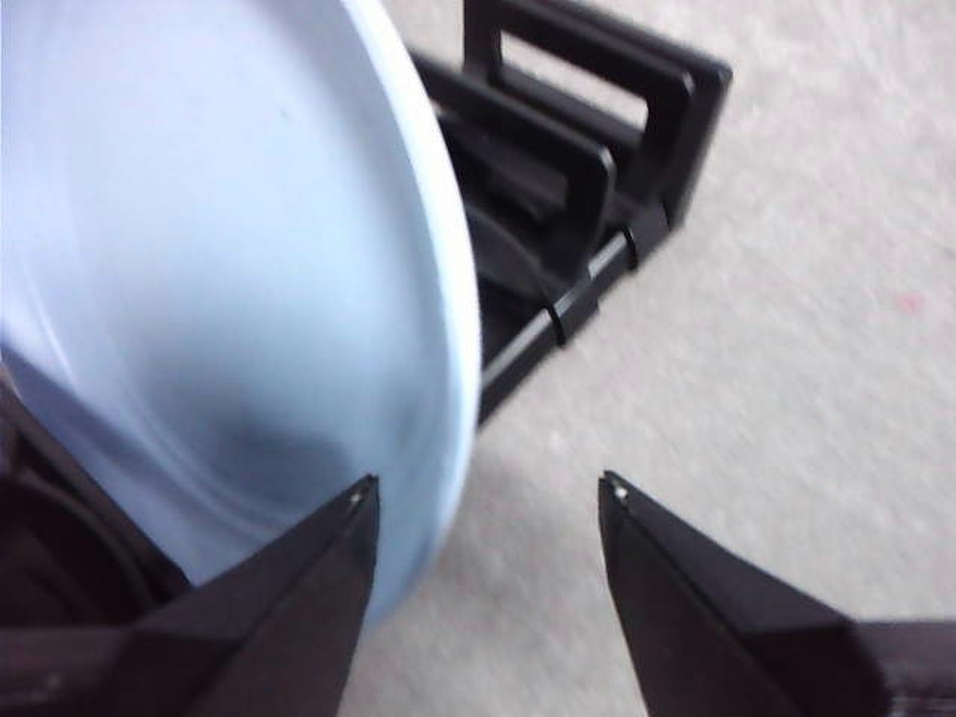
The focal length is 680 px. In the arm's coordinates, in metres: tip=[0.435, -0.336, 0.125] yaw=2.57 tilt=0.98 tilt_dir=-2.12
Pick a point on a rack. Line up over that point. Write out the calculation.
Rack: at (598, 150)
Going straight down, the gripper lands at: (502, 635)
Gap right in the picture ≈ 0.036 m
Gap up in the picture ≈ 0.130 m
Picture right, in the arm's axes = (cos(yaw), sin(yaw)) = (cos(2.57), sin(2.57)) = (-0.841, 0.541)
Picture up, in the arm's axes = (-sin(yaw), cos(yaw)) = (-0.541, -0.841)
Move = gap right * picture right + gap up * picture up = 0.036 * (-0.841, 0.541) + 0.130 * (-0.541, -0.841) = (-0.101, -0.090) m
Target = tip + move = (0.435, -0.336) + (-0.101, -0.090) = (0.334, -0.426) m
Length of the move = sqrt((-0.101)^2 + (-0.090)^2) = 0.135 m
Lined up before the move (within 0.02 m)? 0.135 >= 0.02, so no
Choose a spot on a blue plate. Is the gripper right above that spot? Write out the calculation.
Blue plate: at (226, 269)
Going straight down, the gripper lands at: (502, 635)
Gap right in the picture ≈ -0.067 m
Gap up in the picture ≈ 0.066 m
Picture right, in the arm's axes = (cos(yaw), sin(yaw)) = (cos(2.57), sin(2.57)) = (-0.841, 0.541)
Picture up, in the arm's axes = (-sin(yaw), cos(yaw)) = (-0.541, -0.841)
Move = gap right * picture right + gap up * picture up = -0.067 * (-0.841, 0.541) + 0.066 * (-0.541, -0.841) = (0.021, -0.092) m
Target = tip + move = (0.435, -0.336) + (0.021, -0.092) = (0.456, -0.428) m
Length of the move = sqrt(0.021^2 + (-0.092)^2) = 0.094 m
Lined up (within 0.02 m)? 0.094 >= 0.02, so no
